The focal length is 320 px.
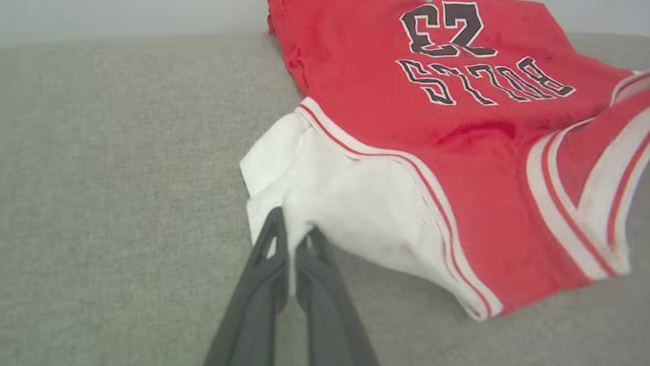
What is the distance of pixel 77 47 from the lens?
0.261 m

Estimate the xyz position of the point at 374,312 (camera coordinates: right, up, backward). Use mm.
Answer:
(23, -60, -148)

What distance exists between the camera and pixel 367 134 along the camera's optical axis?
214 mm

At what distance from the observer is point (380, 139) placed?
0.698 ft

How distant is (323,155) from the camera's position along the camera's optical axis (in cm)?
18.2

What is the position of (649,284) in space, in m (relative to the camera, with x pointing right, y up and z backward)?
(0.186, -0.058, -0.182)

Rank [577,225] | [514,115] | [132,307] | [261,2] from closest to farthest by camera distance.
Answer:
1. [132,307]
2. [577,225]
3. [514,115]
4. [261,2]

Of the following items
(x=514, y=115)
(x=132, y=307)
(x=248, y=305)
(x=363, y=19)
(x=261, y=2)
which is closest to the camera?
(x=248, y=305)

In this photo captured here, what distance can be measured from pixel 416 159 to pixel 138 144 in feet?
0.566

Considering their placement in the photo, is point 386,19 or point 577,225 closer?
point 577,225

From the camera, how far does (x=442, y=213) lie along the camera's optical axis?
175 mm

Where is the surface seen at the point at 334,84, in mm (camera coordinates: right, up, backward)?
(7, 76, -248)

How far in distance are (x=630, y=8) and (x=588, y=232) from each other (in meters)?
0.813

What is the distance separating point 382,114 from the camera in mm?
230

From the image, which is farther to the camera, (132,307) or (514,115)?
(514,115)

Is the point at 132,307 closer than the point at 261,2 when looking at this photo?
Yes

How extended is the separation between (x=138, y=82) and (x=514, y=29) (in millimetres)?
379

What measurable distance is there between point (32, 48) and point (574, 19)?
2.933ft

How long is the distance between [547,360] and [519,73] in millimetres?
259

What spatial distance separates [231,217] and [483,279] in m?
0.132

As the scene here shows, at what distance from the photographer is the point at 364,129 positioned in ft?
0.711

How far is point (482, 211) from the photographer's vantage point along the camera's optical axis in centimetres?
18.9

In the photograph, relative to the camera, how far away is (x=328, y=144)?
0.642ft
